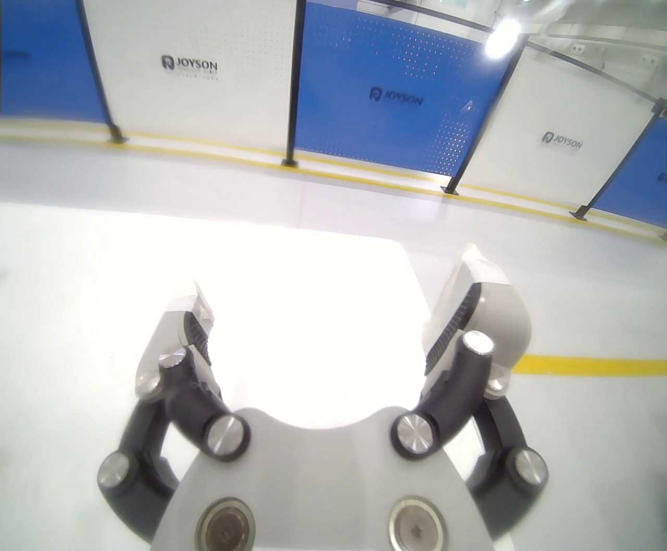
How far into the scene is the surface at (132,129), counting from the camera (feet)? Just the number. -> 6.3
The surface at (361,322) vs the surface at (229,192): is the first one nearer the camera? (yes/no) -> Yes.
I'd like to know how much farther the surface at (477,175) is than the surface at (112,227) from where the camera is. Give it in feet. Just the number. -> 5.9
Next, the distance between the surface at (361,322) and the surface at (112,227). Give it in feet. Just the number. -> 1.4
What is the true 3D distance from the surface at (477,175) to the surface at (431,250) (feet)? Just the number. -> 4.5
